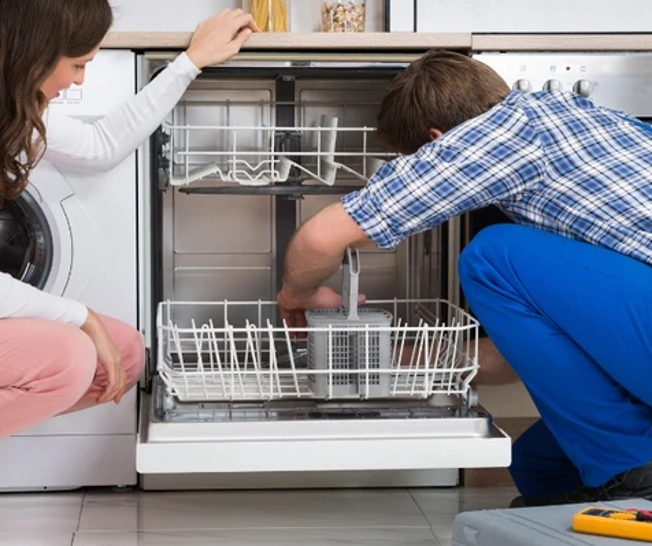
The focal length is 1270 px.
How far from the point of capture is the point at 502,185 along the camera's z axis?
2326mm

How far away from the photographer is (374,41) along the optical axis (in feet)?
8.97

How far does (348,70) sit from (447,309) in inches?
23.4

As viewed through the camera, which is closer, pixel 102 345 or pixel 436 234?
pixel 102 345

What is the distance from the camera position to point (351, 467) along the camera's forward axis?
7.64 feet

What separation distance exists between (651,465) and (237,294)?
123 centimetres

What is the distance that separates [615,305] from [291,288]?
67 cm

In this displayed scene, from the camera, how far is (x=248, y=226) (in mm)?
3196

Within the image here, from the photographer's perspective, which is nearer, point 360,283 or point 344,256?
point 344,256

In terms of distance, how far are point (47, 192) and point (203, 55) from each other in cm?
44

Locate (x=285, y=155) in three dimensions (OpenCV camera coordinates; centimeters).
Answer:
(-9, -26, 281)

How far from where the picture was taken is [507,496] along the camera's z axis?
2.83m

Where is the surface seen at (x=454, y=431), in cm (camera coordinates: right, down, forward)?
(24, 29, 234)

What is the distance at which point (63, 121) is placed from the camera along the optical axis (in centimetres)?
262

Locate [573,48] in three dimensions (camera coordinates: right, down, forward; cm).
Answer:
(55, -50, 280)

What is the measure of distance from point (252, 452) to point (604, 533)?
0.65 meters

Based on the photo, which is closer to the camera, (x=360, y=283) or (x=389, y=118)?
(x=389, y=118)

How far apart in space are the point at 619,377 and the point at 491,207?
0.64 metres

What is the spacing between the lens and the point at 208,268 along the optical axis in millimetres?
3187

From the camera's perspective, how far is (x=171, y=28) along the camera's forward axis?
3410mm

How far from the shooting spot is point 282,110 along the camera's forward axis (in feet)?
10.2
